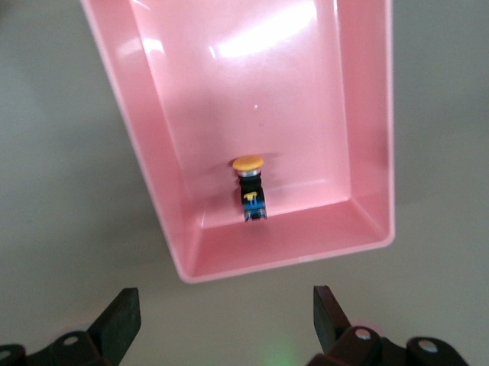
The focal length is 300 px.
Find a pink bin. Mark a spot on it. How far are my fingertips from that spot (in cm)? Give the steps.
Where the fingertips would meet: pixel (226, 291), depth ≈ 16.4 cm
Pink bin: pixel (219, 80), depth ≈ 34.9 cm
Ahead = object depth − fingertip depth = 34.9 − 16.4 = 18.5 cm
Right of the fingertips ≈ -2.1 cm
Down from the fingertips ≈ -18.3 cm
Straight-line distance = √(ahead² + right² + down²) = √(18.5² + (-2.1)² + (-18.3)²) = 26.1 cm
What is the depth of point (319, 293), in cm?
13.8
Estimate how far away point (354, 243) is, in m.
0.339
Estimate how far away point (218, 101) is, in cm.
35.9
